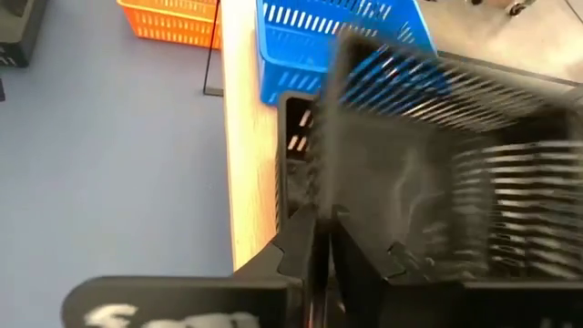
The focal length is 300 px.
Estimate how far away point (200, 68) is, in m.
0.406
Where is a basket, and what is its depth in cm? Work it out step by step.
Position in the image: (173, 21)
Opposite edges: (130, 23), (212, 23)
Size in the image = 212 - 130 = 82 px
Actual size ≈ 9.9 cm
Depth = focal length · actual size / size in the image = 300 · 9.9 / 82 = 36.2 cm
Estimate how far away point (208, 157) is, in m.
0.355
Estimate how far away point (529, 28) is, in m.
3.181
